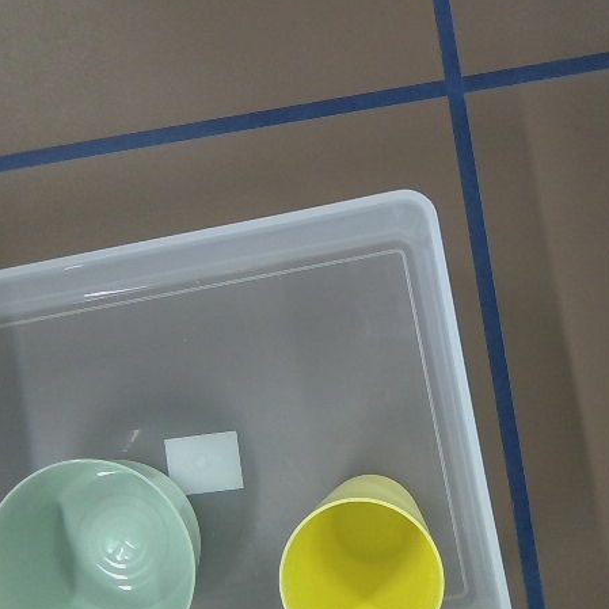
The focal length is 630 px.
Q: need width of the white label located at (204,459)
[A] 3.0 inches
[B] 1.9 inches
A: [B] 1.9 inches
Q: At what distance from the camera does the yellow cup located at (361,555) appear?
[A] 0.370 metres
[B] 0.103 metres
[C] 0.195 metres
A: [A] 0.370 metres
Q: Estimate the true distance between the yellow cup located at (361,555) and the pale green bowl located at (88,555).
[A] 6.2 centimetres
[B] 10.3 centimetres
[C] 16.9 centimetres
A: [C] 16.9 centimetres
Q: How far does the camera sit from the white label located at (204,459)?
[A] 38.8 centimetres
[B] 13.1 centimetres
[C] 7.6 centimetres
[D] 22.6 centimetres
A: [A] 38.8 centimetres
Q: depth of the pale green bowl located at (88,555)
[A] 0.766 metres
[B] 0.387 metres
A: [B] 0.387 metres
